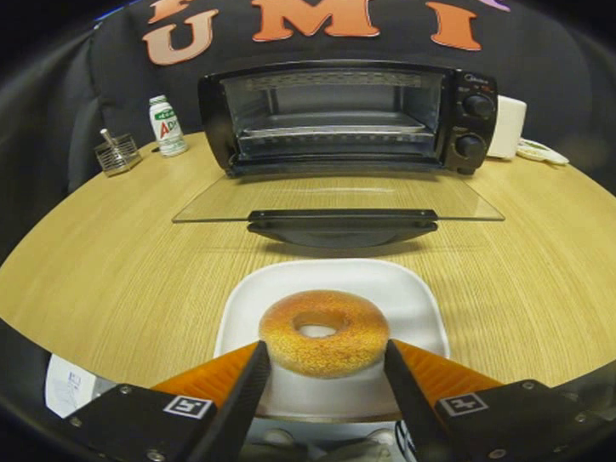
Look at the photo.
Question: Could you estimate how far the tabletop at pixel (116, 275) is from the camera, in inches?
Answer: 9.0 in

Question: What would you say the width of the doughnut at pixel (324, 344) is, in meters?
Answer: 0.074 m

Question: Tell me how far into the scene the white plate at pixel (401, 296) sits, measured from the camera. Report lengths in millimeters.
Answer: 188 mm

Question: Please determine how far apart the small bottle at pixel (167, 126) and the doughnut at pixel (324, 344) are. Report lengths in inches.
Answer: 24.5 in

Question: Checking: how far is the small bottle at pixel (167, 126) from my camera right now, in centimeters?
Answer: 48.4 cm

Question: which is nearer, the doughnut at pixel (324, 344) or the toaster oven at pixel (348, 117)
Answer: the doughnut

